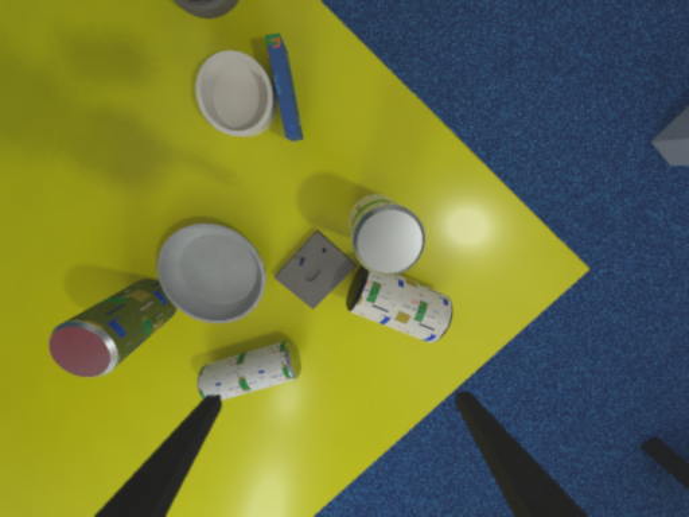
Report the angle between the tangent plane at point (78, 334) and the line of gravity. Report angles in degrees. 89
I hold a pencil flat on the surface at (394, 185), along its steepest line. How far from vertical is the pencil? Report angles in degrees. 90
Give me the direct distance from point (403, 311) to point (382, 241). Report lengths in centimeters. 12
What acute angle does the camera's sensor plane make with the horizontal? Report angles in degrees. 17
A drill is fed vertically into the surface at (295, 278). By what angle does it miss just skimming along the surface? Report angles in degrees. 90
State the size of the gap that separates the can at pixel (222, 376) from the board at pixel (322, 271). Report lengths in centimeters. 6
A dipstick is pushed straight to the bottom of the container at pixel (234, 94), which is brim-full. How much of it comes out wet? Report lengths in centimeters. 3
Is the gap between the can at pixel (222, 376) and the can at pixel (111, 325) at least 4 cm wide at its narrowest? yes
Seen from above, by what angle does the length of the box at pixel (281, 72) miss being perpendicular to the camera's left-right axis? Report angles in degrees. 6
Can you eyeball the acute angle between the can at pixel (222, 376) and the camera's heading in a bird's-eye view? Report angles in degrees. 76
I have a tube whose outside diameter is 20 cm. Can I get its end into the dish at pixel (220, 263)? no
